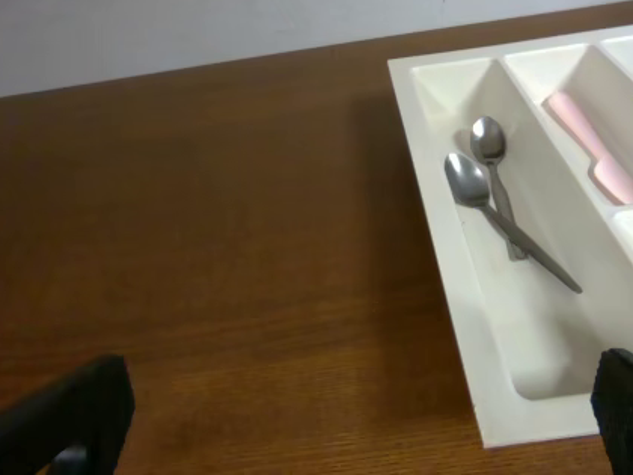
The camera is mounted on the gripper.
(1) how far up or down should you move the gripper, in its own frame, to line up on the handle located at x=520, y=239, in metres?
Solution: You'd move 0.08 metres down.
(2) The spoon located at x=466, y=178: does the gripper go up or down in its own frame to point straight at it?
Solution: Shift down.
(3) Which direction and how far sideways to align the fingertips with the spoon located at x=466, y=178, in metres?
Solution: From here, 0.07 metres right.
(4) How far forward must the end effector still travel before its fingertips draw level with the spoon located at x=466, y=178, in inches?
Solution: That'd be 10 inches.
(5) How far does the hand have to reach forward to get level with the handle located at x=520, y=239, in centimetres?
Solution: Roughly 20 centimetres.
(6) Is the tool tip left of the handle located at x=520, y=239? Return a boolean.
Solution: true
